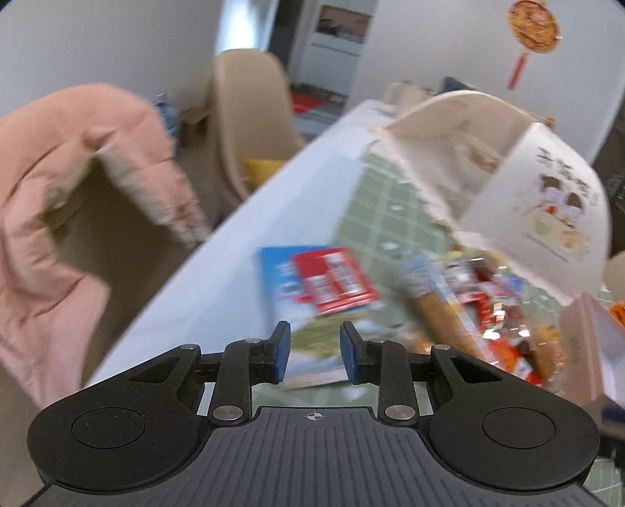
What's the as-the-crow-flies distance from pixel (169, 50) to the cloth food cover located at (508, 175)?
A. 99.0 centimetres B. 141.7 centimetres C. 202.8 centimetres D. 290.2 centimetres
C

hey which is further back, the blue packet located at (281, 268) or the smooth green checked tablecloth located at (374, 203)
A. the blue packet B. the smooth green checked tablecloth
B

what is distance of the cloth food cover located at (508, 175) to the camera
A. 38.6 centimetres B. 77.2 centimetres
A

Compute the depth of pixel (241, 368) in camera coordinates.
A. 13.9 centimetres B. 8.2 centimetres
B

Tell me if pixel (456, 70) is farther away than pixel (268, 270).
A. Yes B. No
A

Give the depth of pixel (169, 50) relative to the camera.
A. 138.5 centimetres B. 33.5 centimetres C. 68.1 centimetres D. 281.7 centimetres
A

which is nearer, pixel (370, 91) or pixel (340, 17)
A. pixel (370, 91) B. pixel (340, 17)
A

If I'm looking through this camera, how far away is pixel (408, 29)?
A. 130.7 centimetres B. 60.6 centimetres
A

